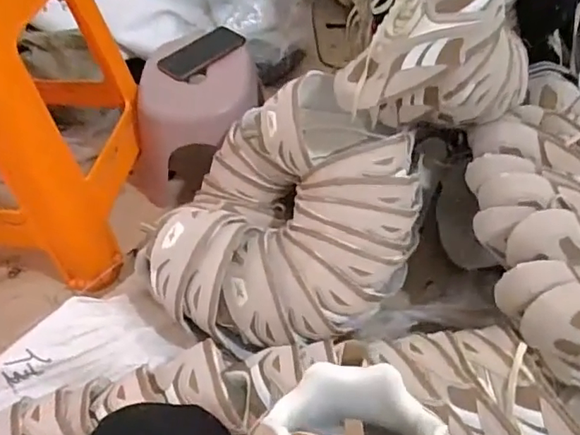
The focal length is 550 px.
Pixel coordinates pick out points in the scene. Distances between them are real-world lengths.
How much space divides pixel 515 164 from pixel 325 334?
1.071ft

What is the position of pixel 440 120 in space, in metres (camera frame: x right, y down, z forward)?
(0.218, -0.140, 0.798)

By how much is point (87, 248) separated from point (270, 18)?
722 mm

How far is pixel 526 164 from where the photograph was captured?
2.324 ft

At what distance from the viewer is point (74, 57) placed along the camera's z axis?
3.980 ft

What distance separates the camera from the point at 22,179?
2.607ft

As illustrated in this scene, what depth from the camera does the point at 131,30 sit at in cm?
127.2

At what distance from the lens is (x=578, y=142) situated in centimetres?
72.1

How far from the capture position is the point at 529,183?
2.302ft

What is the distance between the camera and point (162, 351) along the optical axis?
2.278 feet

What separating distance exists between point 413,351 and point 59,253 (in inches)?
23.00

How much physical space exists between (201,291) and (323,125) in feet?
1.185

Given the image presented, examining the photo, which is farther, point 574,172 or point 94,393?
point 574,172

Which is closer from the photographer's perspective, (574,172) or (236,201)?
(574,172)

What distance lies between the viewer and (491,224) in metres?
0.702

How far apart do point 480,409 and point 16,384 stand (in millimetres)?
537

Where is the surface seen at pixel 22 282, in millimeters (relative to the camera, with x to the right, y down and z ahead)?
(-440, 106, 906)

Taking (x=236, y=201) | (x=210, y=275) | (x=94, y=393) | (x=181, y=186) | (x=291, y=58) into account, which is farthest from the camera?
(x=291, y=58)

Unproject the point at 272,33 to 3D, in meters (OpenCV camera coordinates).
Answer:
(-0.043, -0.442, 1.324)

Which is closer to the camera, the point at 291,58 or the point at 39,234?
the point at 39,234

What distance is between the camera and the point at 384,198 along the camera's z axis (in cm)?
71.0

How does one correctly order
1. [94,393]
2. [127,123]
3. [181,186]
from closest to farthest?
[94,393]
[127,123]
[181,186]

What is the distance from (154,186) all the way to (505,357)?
67.0cm
